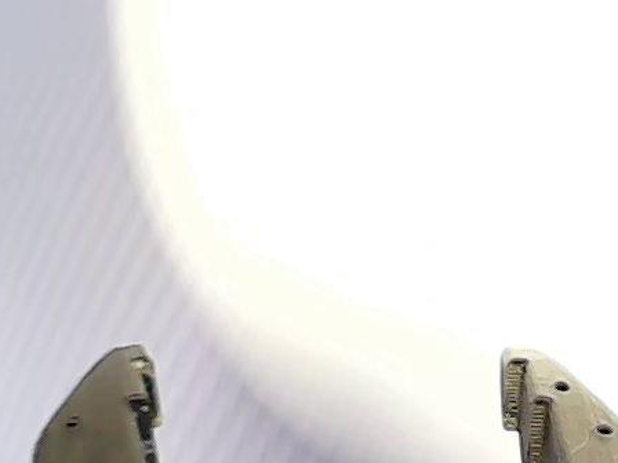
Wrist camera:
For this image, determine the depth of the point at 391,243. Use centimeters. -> around 21.0 centimeters
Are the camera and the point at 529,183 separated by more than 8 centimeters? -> yes
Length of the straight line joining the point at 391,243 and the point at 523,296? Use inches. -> around 1.6 inches
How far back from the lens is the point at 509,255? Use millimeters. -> around 190 millimeters
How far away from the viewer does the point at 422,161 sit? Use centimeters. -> around 19.9 centimeters
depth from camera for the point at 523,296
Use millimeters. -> around 190 millimeters
